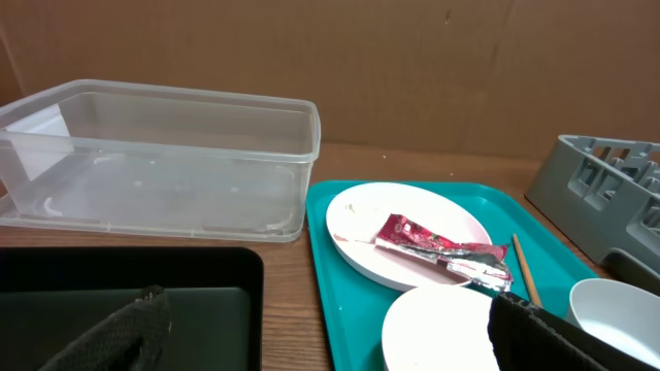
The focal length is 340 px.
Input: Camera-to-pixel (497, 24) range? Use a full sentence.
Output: Relative to the camera, pixel (497, 24) sits at a depth of 531 millimeters.
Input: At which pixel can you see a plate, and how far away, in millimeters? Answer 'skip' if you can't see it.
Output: (392, 206), 433 millimeters
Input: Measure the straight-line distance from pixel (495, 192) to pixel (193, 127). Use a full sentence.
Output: The direct distance between pixel (495, 192) and pixel (193, 127) works out to 444 millimeters.
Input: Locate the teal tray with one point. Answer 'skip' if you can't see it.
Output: (330, 345)
